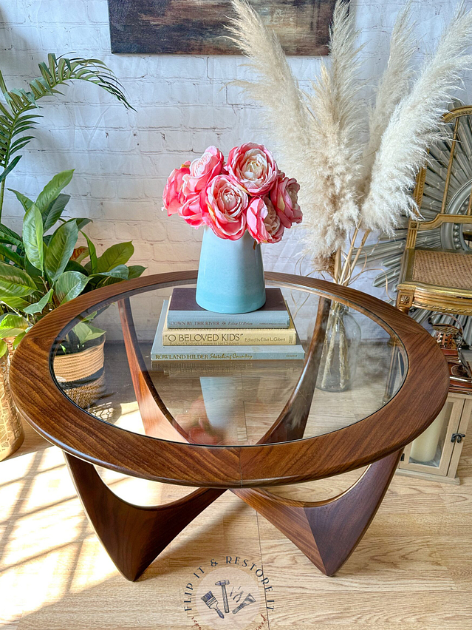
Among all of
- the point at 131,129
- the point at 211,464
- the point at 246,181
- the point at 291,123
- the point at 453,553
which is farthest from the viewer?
the point at 131,129

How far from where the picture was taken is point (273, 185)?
3.37ft

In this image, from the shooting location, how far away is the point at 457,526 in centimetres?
138

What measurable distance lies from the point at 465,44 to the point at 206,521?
1530mm

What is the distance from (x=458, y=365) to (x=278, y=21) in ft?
4.25

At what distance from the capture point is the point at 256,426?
2.74ft

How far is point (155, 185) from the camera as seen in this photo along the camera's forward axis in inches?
78.6

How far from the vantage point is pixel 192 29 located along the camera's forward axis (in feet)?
5.75

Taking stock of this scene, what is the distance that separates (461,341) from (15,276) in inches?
55.3

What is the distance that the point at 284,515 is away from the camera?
128cm

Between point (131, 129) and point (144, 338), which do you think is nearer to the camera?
point (144, 338)

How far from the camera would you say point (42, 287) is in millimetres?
1612

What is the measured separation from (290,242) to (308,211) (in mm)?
431

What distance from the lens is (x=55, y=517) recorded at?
4.51 ft

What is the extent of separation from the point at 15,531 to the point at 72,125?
140cm

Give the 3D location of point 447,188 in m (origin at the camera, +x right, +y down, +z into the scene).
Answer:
(0.78, -0.46, 1.86)

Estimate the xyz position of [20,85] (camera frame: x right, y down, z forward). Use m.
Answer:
(-0.79, -0.84, 1.83)

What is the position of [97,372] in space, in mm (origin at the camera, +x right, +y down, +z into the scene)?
(-263, 109, 950)

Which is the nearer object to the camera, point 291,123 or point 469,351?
point 291,123

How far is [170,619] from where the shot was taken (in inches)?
43.7

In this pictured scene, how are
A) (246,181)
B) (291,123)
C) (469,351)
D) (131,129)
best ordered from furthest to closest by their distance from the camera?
(469,351), (131,129), (291,123), (246,181)

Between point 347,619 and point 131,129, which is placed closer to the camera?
point 347,619

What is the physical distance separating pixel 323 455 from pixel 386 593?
0.67 meters
